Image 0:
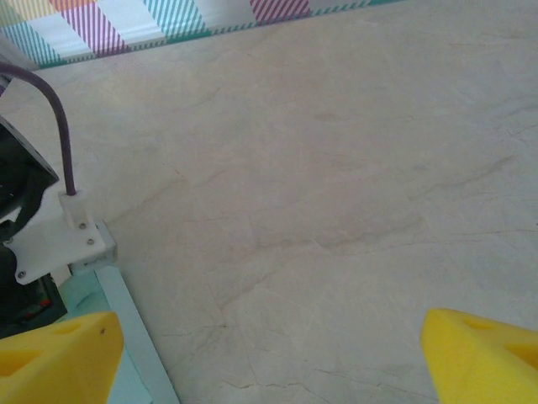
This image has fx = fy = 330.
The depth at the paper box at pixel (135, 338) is 32.9 cm.
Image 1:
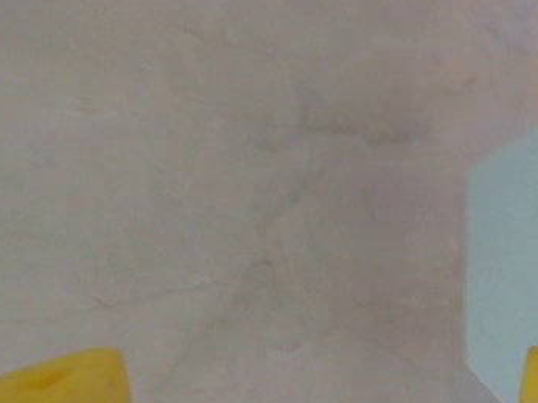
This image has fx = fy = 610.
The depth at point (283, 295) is 34.0 cm.
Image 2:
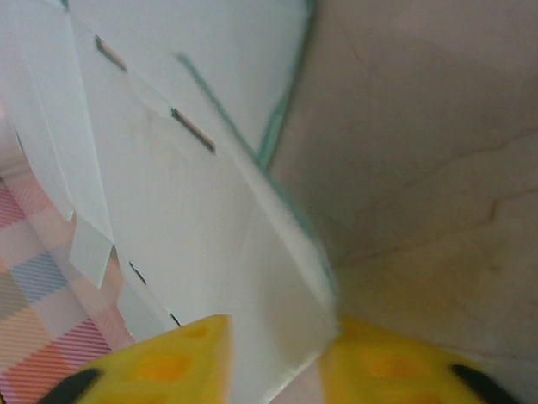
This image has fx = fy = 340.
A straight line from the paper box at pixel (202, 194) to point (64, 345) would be 75.9 cm long.
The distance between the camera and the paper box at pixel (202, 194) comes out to 10.9 cm.
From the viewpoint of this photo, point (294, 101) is 6.6 cm away.
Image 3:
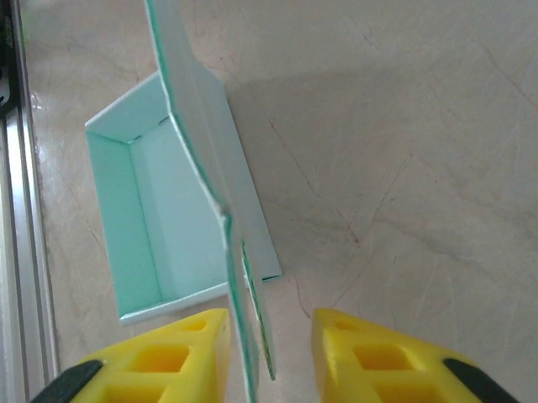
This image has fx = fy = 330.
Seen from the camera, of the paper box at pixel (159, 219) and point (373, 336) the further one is the paper box at pixel (159, 219).
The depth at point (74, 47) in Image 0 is 64.8 cm.
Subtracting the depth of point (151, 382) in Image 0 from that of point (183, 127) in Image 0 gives 14.6 cm.
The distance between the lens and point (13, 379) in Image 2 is 62.8 cm.
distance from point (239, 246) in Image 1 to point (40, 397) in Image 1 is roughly 23.7 cm
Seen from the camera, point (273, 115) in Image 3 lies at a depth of 23.0 cm.
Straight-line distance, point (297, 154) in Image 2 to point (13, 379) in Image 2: 81.5 cm.
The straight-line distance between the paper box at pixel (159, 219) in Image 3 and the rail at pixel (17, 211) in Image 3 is 20.2 cm.
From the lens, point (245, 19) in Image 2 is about 6.6 cm away.
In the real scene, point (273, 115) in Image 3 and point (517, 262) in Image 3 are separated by 16.4 cm, point to point.
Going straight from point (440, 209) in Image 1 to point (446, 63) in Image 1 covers 11.9 cm.
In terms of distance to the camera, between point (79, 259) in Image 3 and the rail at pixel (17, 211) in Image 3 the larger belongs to the rail at pixel (17, 211) in Image 3.
